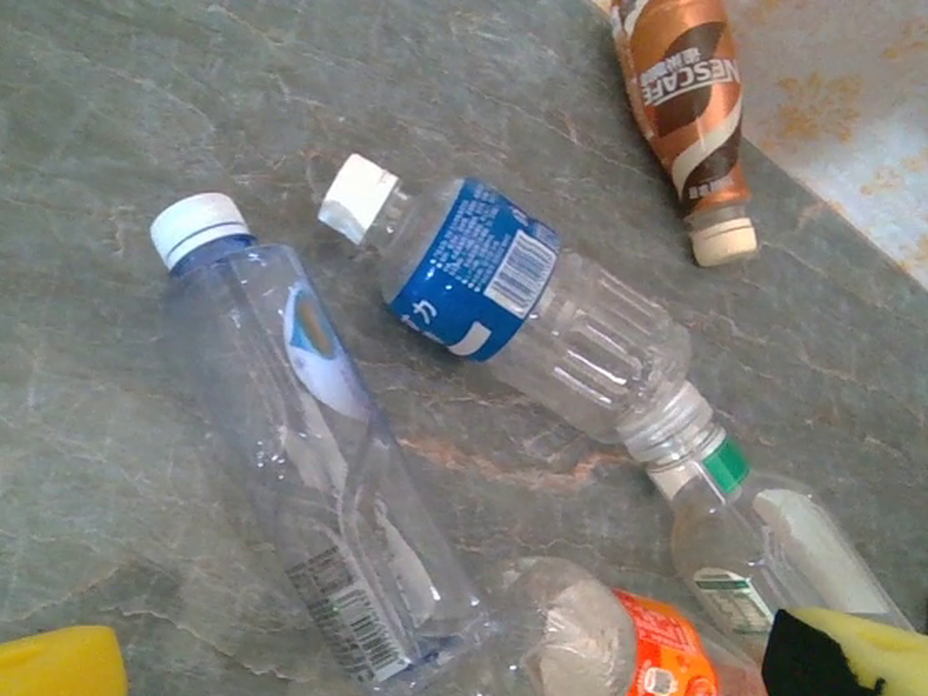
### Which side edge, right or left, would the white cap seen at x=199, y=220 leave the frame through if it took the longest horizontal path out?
right

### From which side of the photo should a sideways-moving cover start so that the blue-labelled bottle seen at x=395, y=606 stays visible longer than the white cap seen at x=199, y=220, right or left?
left

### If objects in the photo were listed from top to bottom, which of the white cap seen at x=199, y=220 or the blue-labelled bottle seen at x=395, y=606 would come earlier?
the white cap

